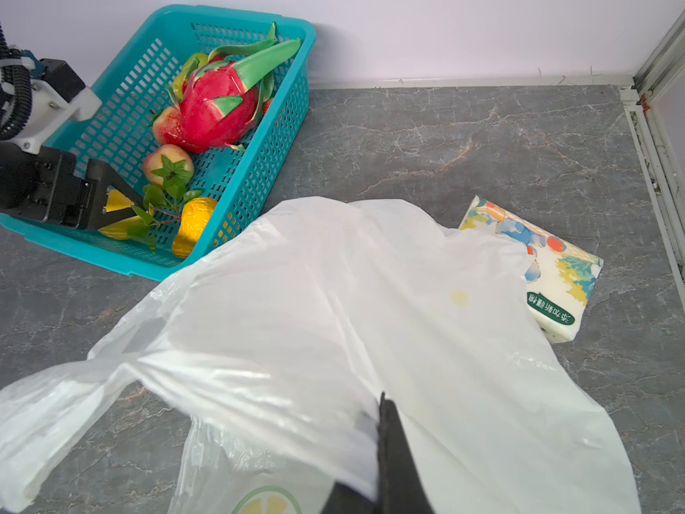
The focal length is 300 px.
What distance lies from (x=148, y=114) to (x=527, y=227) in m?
0.532

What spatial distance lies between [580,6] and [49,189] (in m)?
0.627

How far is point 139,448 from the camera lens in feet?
1.181

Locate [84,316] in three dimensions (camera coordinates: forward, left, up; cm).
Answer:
(43.2, 32.9, -7.1)

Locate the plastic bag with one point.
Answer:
(360,290)

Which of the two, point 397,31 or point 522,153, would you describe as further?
point 397,31

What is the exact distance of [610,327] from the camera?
0.978 feet

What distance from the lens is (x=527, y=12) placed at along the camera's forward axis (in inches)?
14.60

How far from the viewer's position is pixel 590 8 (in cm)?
35.1

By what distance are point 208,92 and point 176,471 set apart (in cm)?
40.9

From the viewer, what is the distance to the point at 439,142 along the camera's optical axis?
0.417m

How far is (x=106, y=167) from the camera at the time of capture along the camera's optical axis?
13.01 inches

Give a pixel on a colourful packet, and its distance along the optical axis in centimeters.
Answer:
(542, 266), 27.4 centimeters

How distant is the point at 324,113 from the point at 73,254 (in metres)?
0.349

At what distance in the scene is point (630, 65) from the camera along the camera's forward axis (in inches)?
15.92

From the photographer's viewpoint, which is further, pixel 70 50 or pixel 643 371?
pixel 70 50

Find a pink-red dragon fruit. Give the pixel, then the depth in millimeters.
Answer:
[215,109], 405 millimeters

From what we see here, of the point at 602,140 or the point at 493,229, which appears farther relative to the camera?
the point at 602,140

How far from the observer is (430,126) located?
43.0cm

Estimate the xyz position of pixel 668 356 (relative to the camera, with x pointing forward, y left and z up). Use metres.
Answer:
(0.279, -0.338, -0.097)
